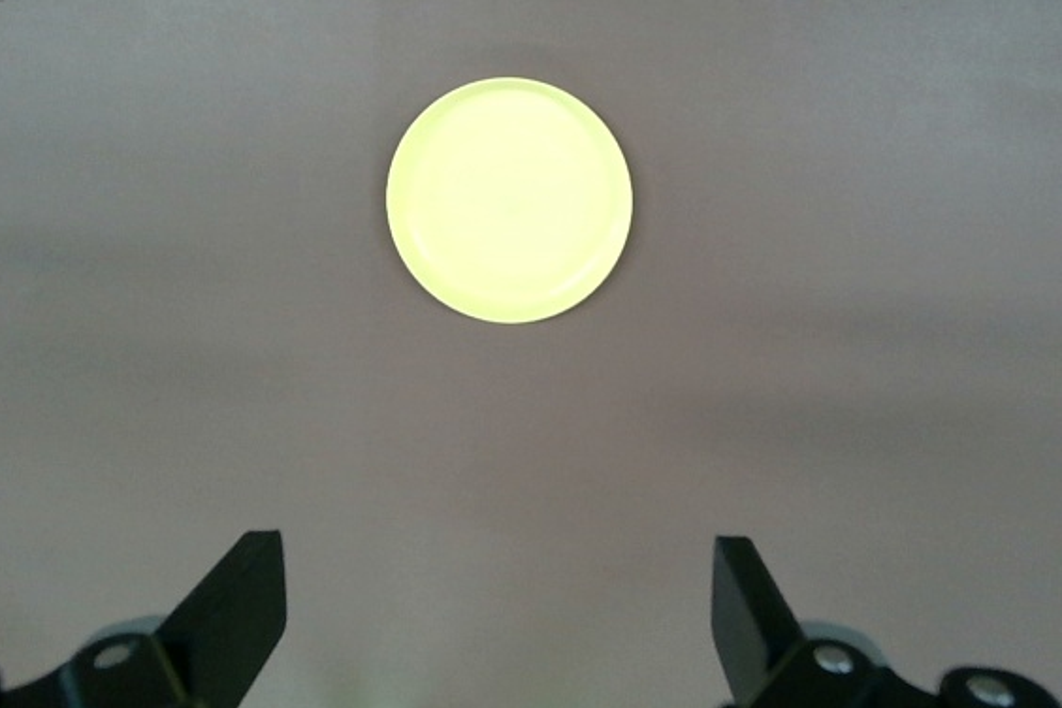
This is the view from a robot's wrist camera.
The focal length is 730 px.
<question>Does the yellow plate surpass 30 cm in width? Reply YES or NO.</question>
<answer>NO</answer>
